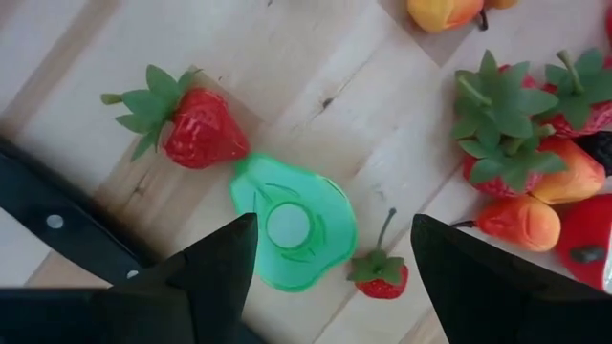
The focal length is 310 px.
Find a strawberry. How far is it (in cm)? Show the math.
Position in the image: (579, 118)
Edges: (575, 63), (575, 137)
Apparent size = 137 − 63 = 74 px
Physical size ≈ 3.5 cm
Depth = focal length × physical size / apparent size = 310 × 3.5 / 74 = 14.7 cm
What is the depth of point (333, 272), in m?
0.16
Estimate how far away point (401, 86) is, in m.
0.15
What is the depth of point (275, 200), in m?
0.12
